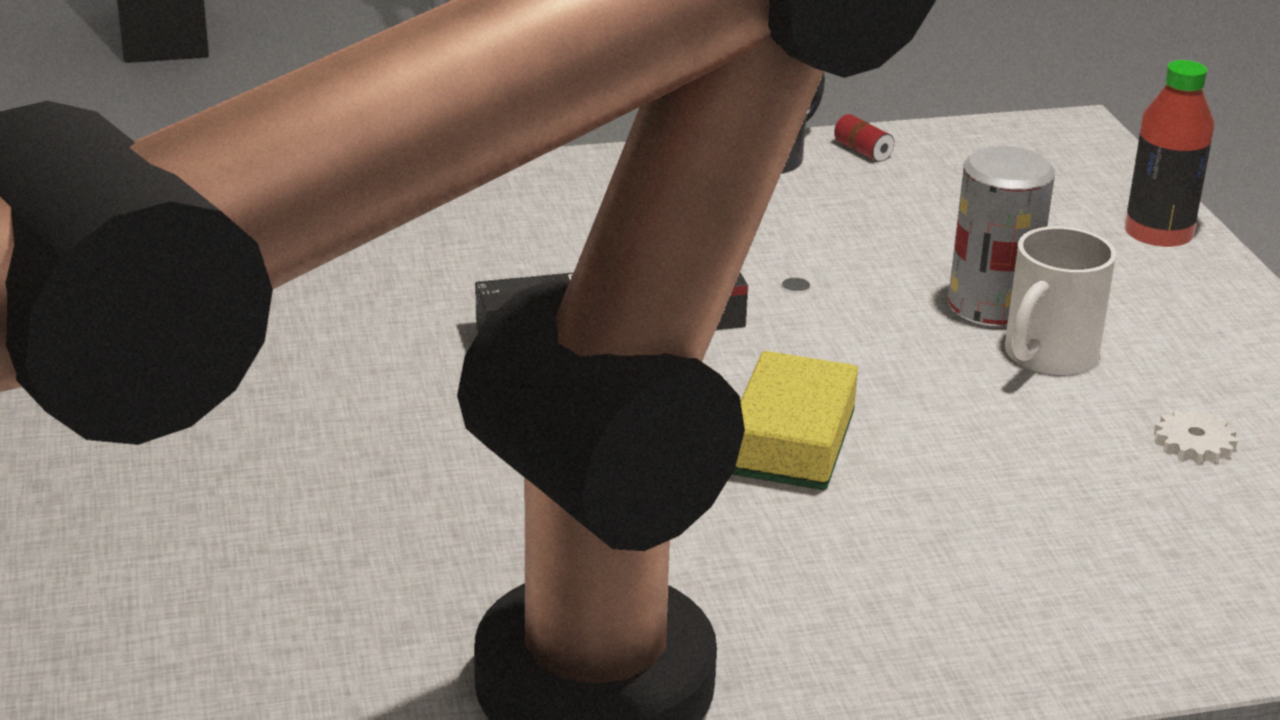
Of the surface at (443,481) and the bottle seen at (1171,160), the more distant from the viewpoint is the bottle seen at (1171,160).
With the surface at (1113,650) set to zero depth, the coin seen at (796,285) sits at 0.37 m.
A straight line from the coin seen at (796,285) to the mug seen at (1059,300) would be 0.22 m long.
